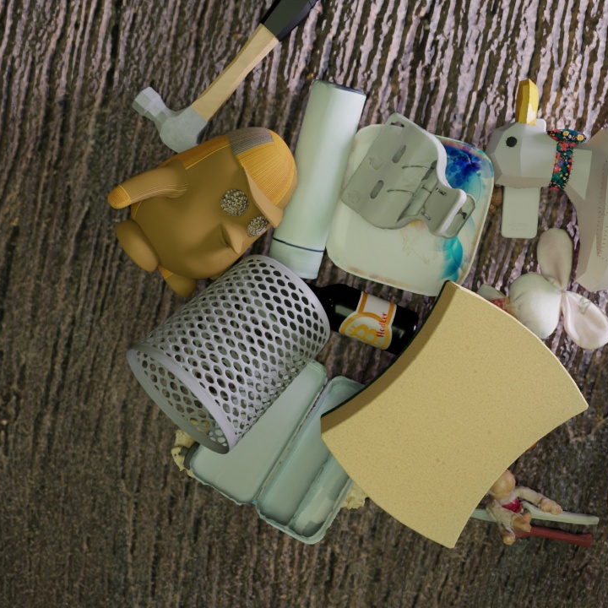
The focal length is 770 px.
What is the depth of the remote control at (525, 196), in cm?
95.9
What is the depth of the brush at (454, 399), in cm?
86.5
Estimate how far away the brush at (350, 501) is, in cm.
99.6
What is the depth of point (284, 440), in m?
0.912
